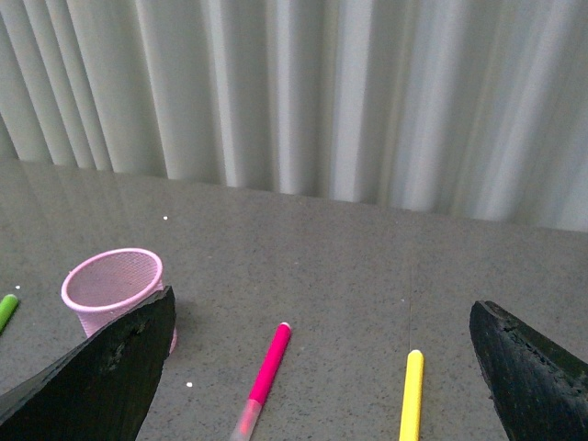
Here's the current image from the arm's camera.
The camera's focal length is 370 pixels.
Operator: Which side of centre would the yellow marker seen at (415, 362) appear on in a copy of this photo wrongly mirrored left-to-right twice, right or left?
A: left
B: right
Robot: B
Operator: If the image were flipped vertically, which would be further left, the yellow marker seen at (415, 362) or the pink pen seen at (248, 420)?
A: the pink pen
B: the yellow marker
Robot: A
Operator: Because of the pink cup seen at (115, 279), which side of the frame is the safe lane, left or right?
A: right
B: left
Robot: A
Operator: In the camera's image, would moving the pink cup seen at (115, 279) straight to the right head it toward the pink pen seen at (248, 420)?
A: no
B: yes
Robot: B
